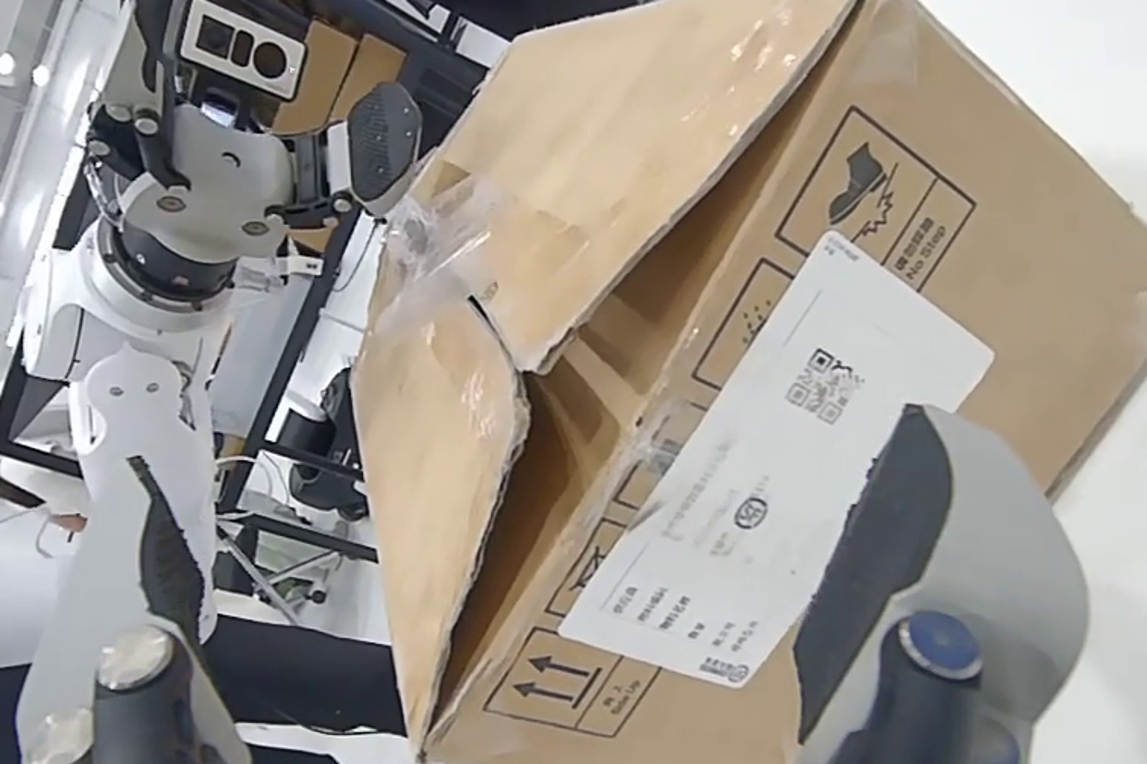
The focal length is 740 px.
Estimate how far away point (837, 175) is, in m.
0.174
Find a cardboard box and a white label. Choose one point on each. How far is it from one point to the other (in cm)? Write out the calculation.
Cardboard box: pixel (593, 301), depth: about 17.9 cm
White label: pixel (722, 564), depth: about 21.5 cm
Gap across the image: about 8.2 cm
Depth gap = 21.5 - 17.9 = 3.6 cm
Distance = sqrt(gap across the image^2 + depth gap^2) = sqrt(8.2^2 + 3.6^2) = 9.0 cm
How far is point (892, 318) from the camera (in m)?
0.196
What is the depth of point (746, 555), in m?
0.216
